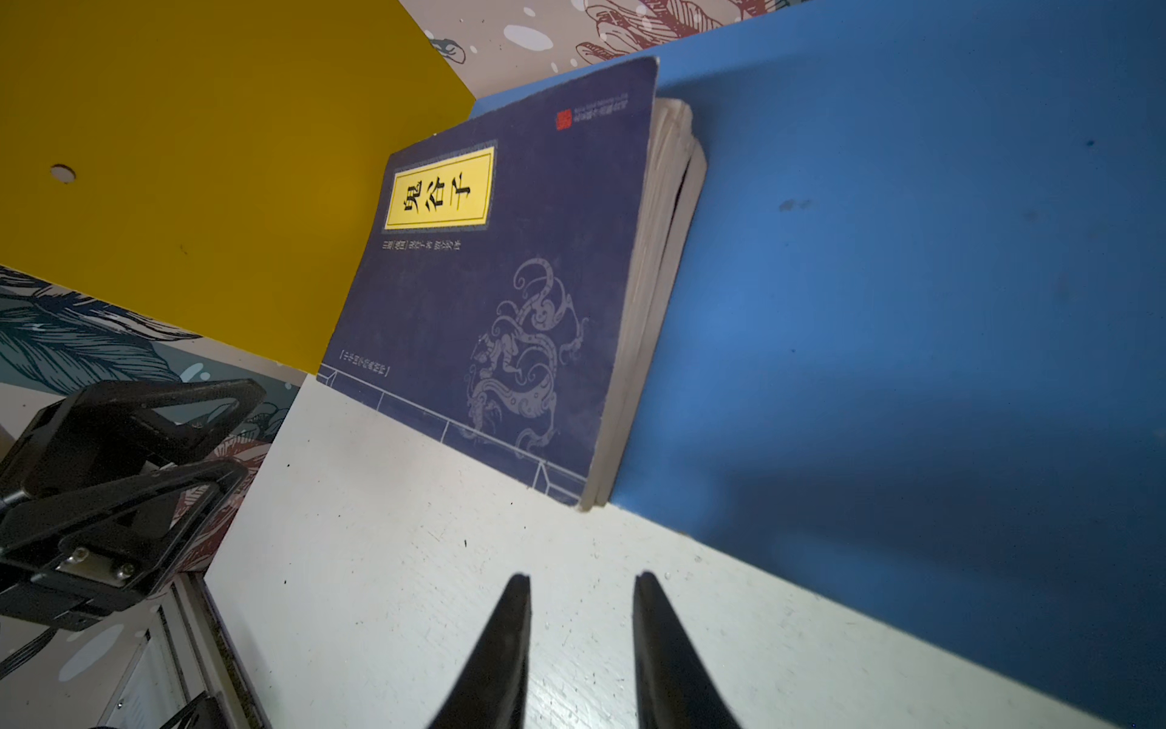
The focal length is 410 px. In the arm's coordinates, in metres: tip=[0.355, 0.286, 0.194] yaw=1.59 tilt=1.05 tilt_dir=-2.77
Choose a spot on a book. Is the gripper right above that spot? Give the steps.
Book: at (495, 335)
Where the gripper would land: (737, 588)
Offset right in the image: about -0.041 m
Offset up in the image: about 0.082 m
Image right, in the arm's axes = (cos(yaw), sin(yaw)) = (cos(1.59), sin(1.59)) = (-0.019, 1.000)
Image up, in the arm's axes = (-sin(yaw), cos(yaw)) = (-1.000, -0.019)
Move = offset right * image right + offset up * image up = -0.041 * (-0.019, 1.000) + 0.082 * (-1.000, -0.019) = (-0.081, -0.043) m
Goal = tip + move = (0.355, 0.286) + (-0.081, -0.043) = (0.274, 0.243) m
Distance to move = sqrt((-0.081)^2 + (-0.043)^2) = 0.092 m
Lined up (within 0.02 m)? 0.092 >= 0.02, so no
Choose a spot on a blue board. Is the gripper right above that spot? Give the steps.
Blue board: at (900, 421)
Where the gripper would land: (737, 588)
Offset right in the image: about 0.075 m
Offset up in the image: about 0.036 m
Image right, in the arm's axes = (cos(yaw), sin(yaw)) = (cos(1.59), sin(1.59)) = (-0.019, 1.000)
Image up, in the arm's axes = (-sin(yaw), cos(yaw)) = (-1.000, -0.019)
Move = offset right * image right + offset up * image up = 0.075 * (-0.019, 1.000) + 0.036 * (-1.000, -0.019) = (-0.037, 0.074) m
Goal = tip + move = (0.355, 0.286) + (-0.037, 0.074) = (0.318, 0.360) m
Distance to move = sqrt((-0.037)^2 + 0.074^2) = 0.083 m
Lined up (within 0.02 m)? 0.083 >= 0.02, so no
